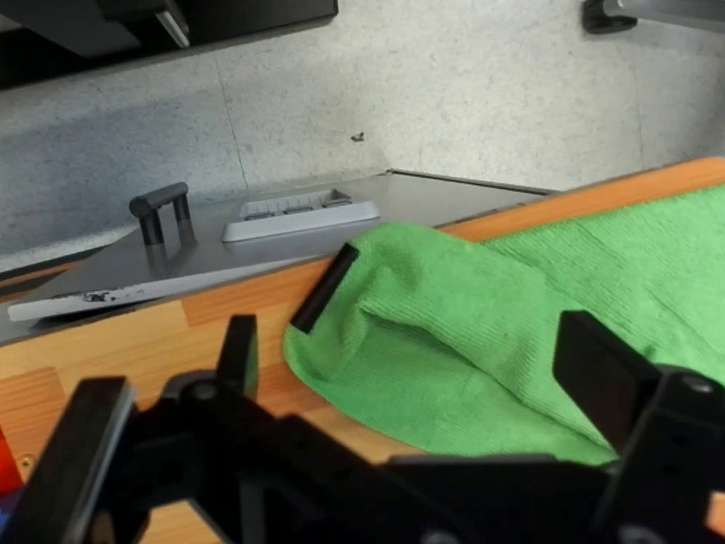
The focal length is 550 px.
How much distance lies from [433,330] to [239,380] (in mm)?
154

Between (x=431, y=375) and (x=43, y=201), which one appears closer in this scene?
(x=431, y=375)

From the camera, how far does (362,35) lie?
32.76 inches

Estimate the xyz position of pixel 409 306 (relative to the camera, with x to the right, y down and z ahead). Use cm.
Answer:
(2.1, 1.6, 25.7)

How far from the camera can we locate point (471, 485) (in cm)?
9.1

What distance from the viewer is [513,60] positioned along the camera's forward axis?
881mm

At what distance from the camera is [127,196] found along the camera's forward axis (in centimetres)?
81.6

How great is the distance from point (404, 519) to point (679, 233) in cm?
27.6

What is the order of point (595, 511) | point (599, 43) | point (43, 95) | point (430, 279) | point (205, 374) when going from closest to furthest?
point (595, 511) < point (205, 374) < point (430, 279) < point (43, 95) < point (599, 43)

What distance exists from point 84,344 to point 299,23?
26.13 inches

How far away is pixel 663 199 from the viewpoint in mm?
295

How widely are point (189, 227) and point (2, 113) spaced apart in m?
0.469

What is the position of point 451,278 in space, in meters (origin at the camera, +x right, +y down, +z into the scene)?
(0.042, 0.003, 0.266)

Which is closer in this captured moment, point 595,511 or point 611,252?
point 595,511

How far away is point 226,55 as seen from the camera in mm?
804

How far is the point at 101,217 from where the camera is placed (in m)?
0.815

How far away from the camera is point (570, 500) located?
3.52 inches

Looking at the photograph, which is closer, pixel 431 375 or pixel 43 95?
pixel 431 375

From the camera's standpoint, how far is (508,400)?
296mm

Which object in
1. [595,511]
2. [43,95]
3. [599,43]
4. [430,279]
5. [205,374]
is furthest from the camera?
[599,43]

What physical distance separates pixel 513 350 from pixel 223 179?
652mm

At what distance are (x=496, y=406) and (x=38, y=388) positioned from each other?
0.768 ft

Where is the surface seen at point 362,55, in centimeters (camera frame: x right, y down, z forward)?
(0.0, -32.6, 83.9)
